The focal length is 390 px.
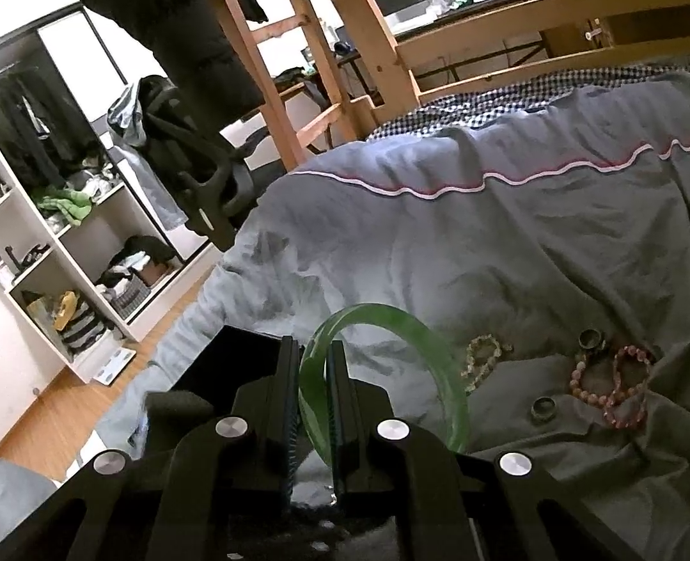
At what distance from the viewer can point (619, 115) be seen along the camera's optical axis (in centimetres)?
42.3

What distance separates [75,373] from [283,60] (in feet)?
7.640

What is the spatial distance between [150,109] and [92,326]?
4.469 ft

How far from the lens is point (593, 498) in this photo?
0.179m

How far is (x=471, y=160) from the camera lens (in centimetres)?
53.4

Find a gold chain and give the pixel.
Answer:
(482, 356)

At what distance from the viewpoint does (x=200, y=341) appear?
465 mm

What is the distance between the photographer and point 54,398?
1878 millimetres

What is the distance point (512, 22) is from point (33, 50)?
240.0 cm

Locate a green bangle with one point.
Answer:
(398, 331)

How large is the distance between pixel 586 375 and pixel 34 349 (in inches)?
105.82

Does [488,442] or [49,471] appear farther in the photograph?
[49,471]

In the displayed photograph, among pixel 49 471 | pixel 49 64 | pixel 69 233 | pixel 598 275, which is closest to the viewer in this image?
pixel 598 275

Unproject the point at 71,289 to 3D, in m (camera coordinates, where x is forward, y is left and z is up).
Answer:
(1.931, 1.598, -0.075)

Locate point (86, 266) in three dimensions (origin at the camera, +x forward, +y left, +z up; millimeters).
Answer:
(2136, 1643, 70)

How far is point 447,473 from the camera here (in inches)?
2.63

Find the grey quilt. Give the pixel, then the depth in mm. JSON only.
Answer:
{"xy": [602, 241], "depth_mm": 311}

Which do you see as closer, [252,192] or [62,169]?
[252,192]

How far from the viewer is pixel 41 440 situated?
1565 millimetres

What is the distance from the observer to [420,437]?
0.255 feet
